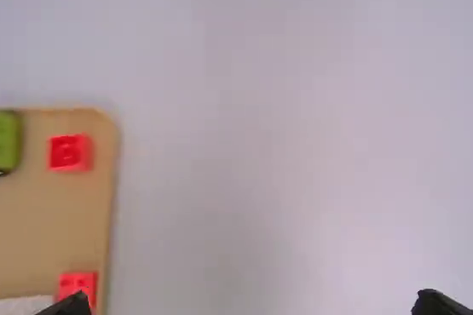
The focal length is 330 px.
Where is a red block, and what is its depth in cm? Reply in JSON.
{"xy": [70, 151], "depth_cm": 30.8}
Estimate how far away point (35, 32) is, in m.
0.36
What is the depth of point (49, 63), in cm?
35.3
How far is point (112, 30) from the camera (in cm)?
35.8
